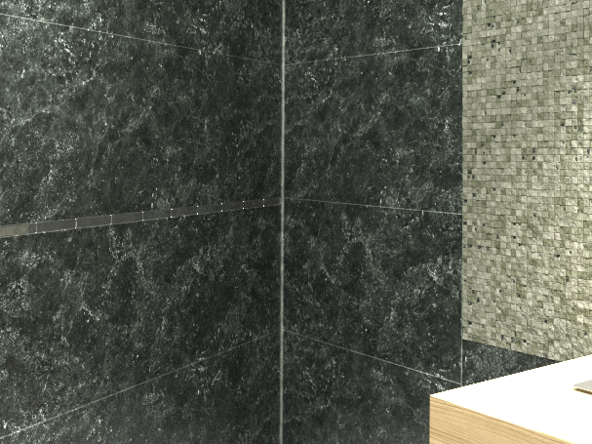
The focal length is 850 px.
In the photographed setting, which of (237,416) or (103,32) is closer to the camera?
(103,32)

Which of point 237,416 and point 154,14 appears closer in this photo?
point 154,14

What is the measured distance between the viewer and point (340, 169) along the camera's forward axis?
3.23 m

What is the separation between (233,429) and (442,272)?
1079 millimetres

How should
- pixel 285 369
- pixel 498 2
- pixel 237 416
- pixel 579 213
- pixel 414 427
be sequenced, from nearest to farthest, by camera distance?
pixel 579 213 → pixel 498 2 → pixel 414 427 → pixel 237 416 → pixel 285 369

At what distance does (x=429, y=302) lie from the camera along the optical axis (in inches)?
113

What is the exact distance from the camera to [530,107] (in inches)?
96.5

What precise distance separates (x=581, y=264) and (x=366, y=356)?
3.45ft

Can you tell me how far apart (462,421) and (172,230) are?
1377 millimetres

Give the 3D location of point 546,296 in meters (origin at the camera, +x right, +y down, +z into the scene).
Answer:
(0.73, 0.22, 2.45)

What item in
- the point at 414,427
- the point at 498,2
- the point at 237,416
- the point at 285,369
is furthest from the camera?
the point at 285,369

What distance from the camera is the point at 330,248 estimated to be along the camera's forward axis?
3.31 m

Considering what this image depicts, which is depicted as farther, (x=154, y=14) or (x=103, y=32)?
(x=154, y=14)

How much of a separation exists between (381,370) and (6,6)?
68.2 inches

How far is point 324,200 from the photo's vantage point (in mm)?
3327

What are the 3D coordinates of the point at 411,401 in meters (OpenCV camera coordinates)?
(0.40, 0.62, 2.97)

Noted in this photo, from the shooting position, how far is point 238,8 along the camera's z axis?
3205 mm

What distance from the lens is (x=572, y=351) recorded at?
238cm

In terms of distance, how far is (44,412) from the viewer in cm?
248

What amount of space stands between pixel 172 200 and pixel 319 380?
990 mm

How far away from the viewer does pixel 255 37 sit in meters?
3.32

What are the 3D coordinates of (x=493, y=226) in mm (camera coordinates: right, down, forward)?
(613, 16, 2599)

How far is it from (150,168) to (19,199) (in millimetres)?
545
